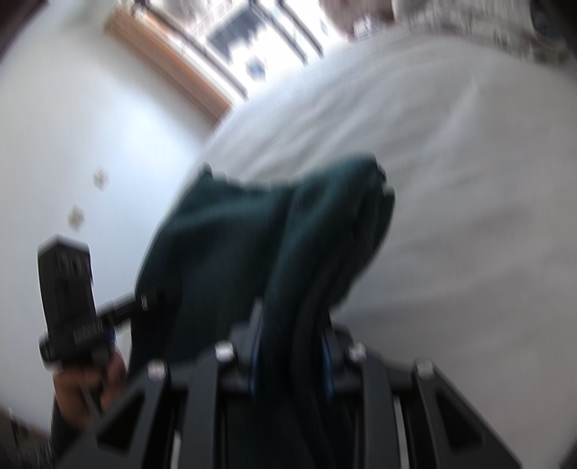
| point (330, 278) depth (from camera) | 0.103m |
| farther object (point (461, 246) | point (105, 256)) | point (105, 256) |
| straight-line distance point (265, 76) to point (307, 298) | 2.899m |
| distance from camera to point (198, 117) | 1.955m |
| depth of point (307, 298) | 0.099m |
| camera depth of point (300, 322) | 0.095m |
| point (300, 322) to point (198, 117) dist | 2.398m |
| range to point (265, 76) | 2.253m |
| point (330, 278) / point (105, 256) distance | 1.444m |
